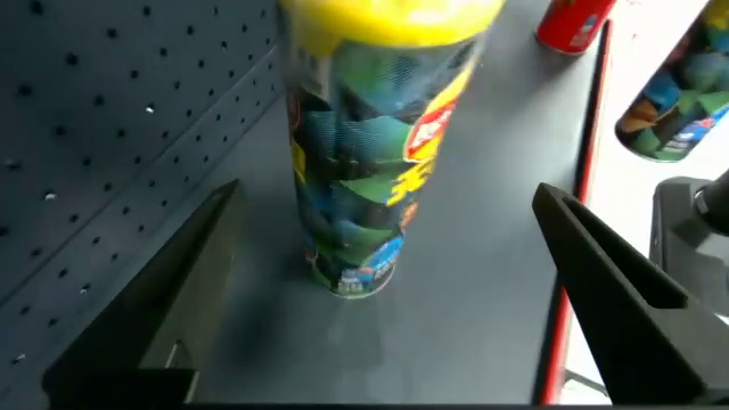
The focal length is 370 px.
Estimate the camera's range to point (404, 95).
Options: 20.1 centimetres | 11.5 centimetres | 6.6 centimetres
11.5 centimetres
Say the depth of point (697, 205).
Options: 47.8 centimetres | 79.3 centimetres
47.8 centimetres
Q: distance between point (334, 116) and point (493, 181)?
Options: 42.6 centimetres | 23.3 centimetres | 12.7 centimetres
23.3 centimetres
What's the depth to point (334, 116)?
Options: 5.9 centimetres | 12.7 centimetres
12.7 centimetres
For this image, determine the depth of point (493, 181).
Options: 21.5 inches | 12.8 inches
12.8 inches
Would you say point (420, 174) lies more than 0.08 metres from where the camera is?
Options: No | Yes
Yes
